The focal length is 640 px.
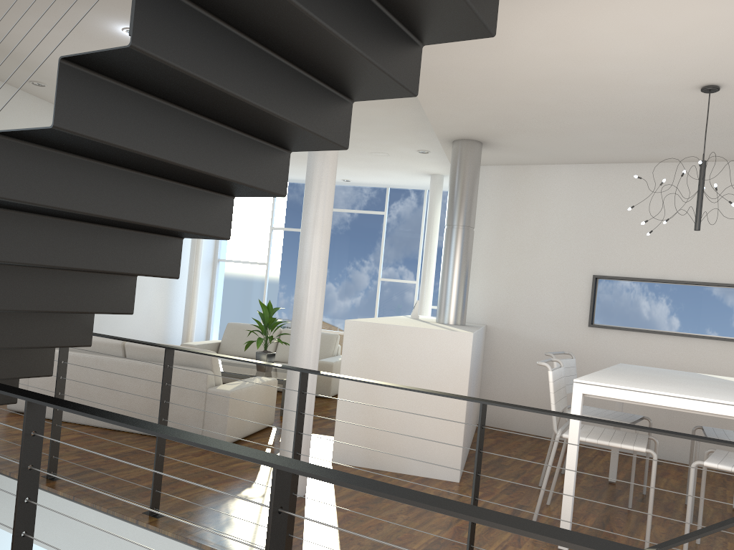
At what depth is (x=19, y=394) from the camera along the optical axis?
1.42m

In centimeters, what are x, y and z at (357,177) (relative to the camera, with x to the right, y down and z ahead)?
(-12, -138, 768)

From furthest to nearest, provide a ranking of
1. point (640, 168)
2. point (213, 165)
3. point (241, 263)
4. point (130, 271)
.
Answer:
point (241, 263) → point (640, 168) → point (130, 271) → point (213, 165)

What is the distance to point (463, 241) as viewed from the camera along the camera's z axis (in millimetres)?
4624

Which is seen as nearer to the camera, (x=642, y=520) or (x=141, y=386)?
(x=642, y=520)

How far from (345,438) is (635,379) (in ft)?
5.36

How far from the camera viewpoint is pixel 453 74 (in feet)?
10.9

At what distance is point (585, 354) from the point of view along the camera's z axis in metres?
4.97

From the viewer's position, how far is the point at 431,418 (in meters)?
3.61

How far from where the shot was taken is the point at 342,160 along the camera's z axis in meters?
6.77

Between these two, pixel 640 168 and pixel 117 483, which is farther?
pixel 640 168

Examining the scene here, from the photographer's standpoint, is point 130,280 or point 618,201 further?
point 618,201

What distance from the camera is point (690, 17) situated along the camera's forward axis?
2476 mm

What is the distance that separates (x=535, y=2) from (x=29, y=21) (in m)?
2.93

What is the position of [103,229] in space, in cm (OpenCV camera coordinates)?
(-92, -22, 222)

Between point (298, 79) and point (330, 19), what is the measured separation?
0.33 meters

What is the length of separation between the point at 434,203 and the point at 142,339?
3.64 m

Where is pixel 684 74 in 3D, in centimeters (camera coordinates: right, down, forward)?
(152, -104, 305)

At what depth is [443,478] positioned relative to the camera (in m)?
3.59

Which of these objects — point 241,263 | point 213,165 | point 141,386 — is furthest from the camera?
point 241,263

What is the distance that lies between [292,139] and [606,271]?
11.6 ft

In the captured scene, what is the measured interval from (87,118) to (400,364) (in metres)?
2.42

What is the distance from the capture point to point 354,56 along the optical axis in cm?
177
